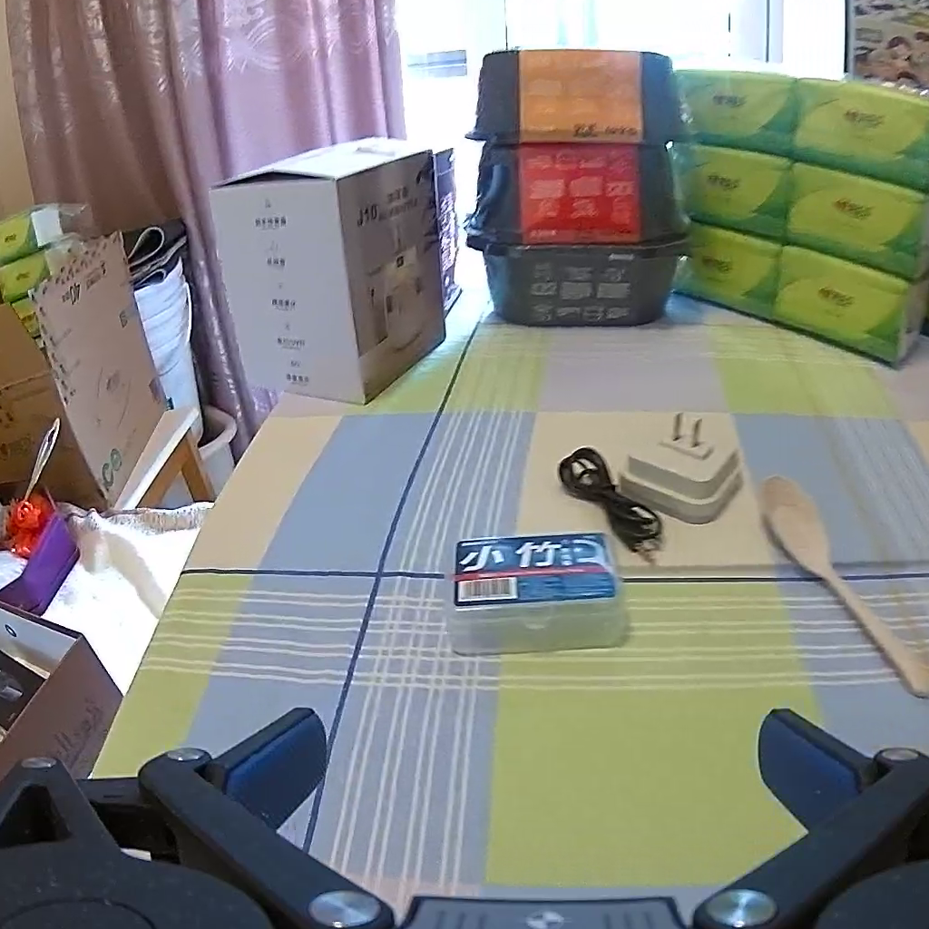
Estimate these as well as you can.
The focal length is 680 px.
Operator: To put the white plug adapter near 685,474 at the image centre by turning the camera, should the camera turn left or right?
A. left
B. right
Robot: B.
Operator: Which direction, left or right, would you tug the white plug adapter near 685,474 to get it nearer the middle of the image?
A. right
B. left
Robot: B.
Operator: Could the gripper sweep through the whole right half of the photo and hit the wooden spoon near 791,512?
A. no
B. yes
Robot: B.
